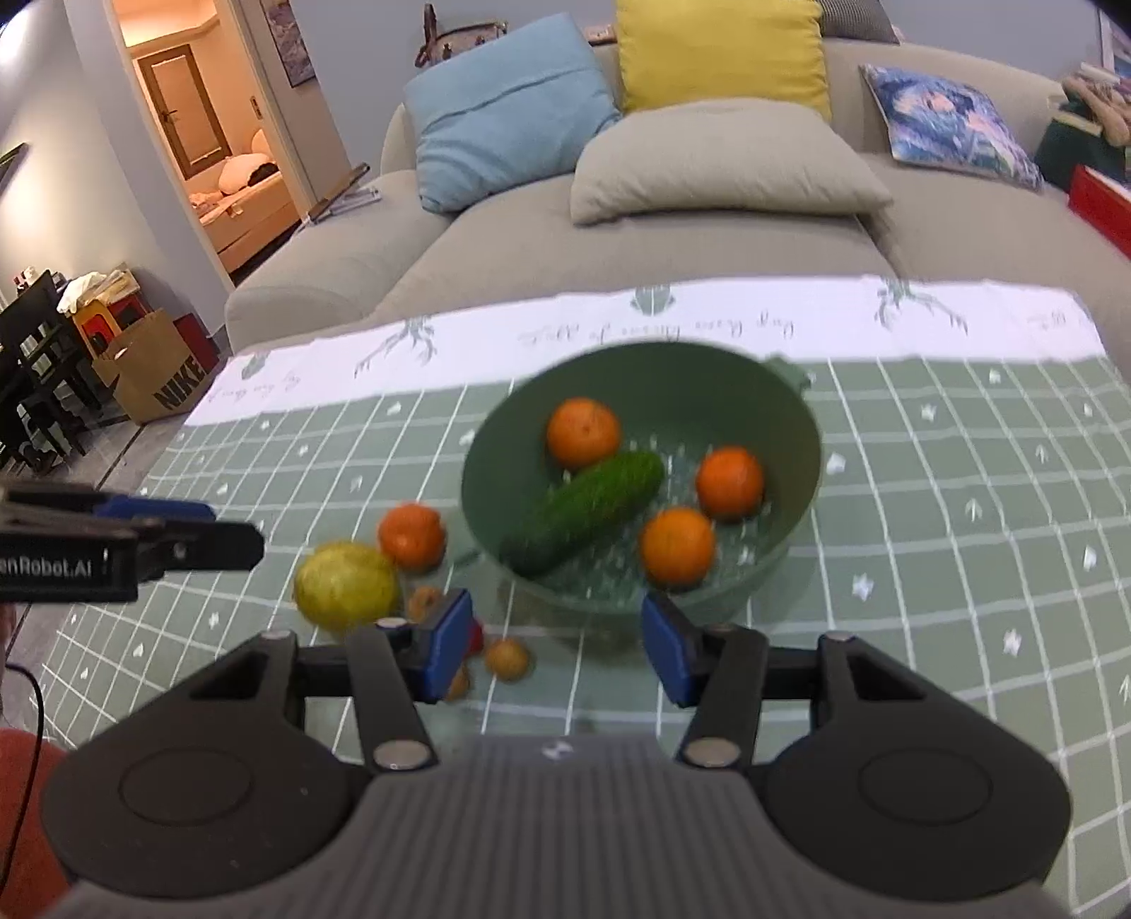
Suppose someone at the camera is told the cucumber at (587, 512) is rightward of the yellow lemon at (346, 584). Were they told the truth? yes
Moving a pointer rightward across the image, is the yellow lemon at (346, 584) reached after the cucumber at (587, 512)? no
